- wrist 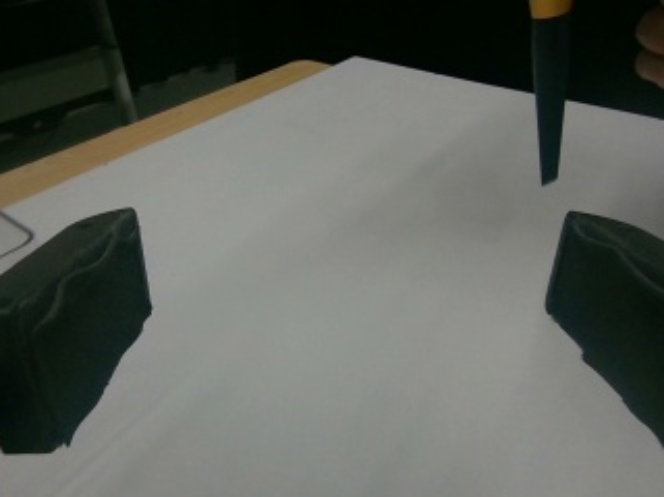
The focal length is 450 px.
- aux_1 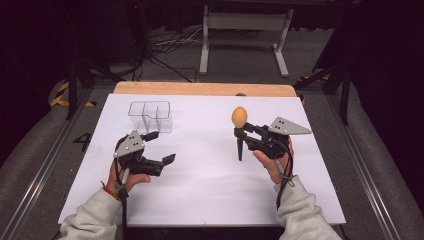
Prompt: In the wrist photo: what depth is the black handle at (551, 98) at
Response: 23.8cm

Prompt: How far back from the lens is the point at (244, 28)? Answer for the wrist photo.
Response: 143.0cm

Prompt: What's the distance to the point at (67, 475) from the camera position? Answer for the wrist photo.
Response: 18.4cm

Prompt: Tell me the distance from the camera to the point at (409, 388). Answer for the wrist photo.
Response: 22.3cm

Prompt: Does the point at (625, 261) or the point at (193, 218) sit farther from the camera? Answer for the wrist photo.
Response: the point at (193, 218)

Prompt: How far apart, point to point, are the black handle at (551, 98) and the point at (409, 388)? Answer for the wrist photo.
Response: 16.7cm

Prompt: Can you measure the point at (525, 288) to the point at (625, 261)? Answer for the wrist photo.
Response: 22.1cm

